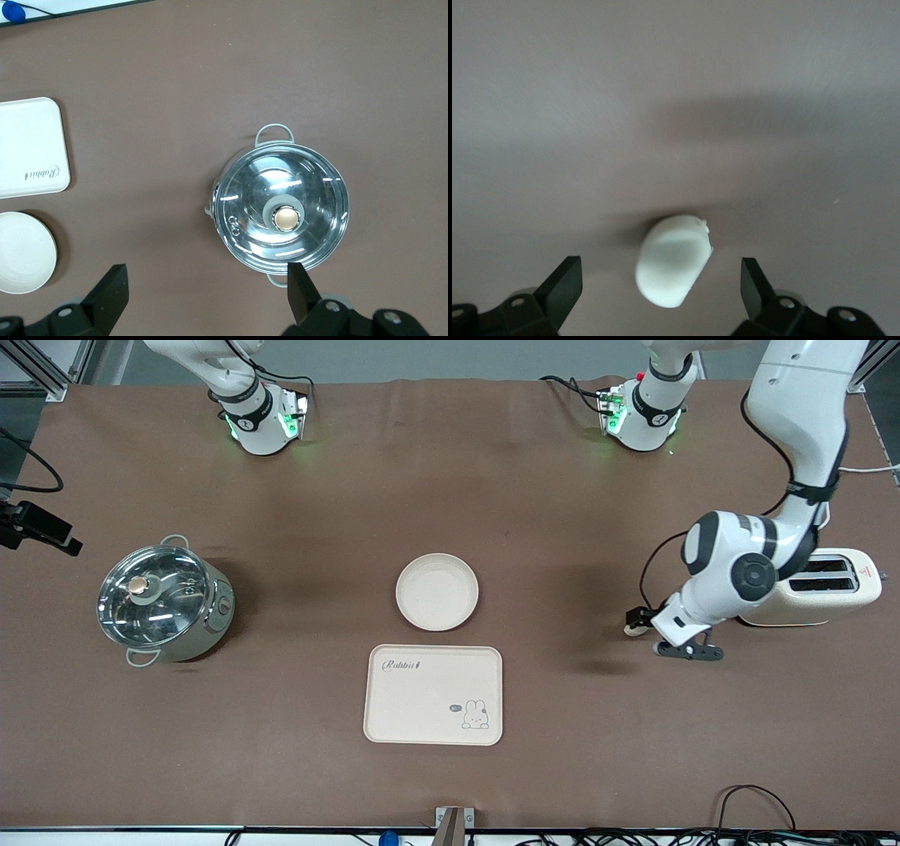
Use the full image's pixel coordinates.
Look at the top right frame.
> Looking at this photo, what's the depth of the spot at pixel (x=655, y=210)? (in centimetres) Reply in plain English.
Its depth is about 22 cm.
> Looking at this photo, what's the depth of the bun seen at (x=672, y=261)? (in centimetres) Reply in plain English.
Its depth is about 19 cm.
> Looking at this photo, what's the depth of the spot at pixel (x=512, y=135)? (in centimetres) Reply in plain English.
Its depth is about 20 cm.
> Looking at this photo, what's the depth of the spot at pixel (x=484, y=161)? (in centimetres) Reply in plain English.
Its depth is about 20 cm.
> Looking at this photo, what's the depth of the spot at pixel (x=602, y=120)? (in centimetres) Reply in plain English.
Its depth is about 20 cm.
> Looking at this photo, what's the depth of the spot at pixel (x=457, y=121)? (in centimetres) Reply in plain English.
Its depth is about 20 cm.
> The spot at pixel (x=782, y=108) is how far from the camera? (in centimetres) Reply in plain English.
Roughly 20 cm from the viewpoint.
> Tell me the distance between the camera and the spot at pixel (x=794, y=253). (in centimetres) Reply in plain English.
The depth is 23 cm.
